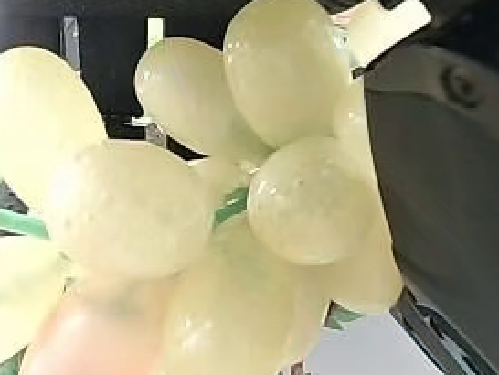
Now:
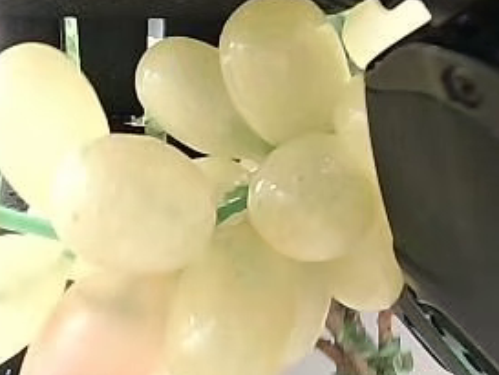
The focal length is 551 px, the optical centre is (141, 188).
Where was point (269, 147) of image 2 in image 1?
moved
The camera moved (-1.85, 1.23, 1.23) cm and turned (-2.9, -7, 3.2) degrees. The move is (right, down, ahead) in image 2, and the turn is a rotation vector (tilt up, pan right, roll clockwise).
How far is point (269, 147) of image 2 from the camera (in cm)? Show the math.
Same point in image 1: it moved, so can't triangulate
Depth ~ 9.9 cm
